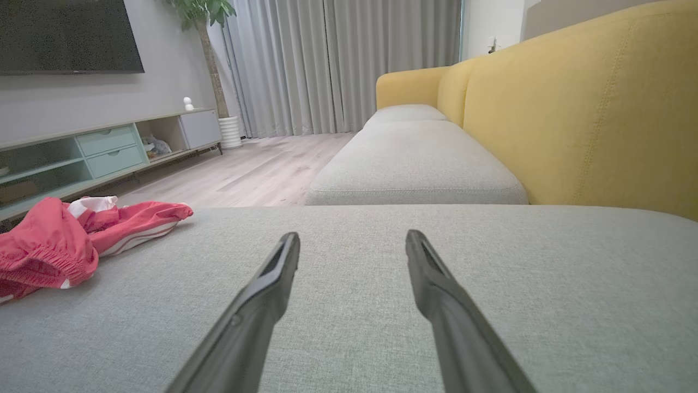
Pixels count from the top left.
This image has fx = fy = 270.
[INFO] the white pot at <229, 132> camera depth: 3.27 m.
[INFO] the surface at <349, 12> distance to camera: 3.21 m.
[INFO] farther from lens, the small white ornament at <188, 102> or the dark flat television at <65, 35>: The small white ornament.
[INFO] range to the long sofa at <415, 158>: 0.77 m.
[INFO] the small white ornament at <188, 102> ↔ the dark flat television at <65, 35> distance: 1.13 m.
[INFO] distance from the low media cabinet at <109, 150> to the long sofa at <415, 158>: 2.23 m.
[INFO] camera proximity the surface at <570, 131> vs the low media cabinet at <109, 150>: The surface at <570, 131>.
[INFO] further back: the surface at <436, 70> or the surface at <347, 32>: The surface at <347, 32>.
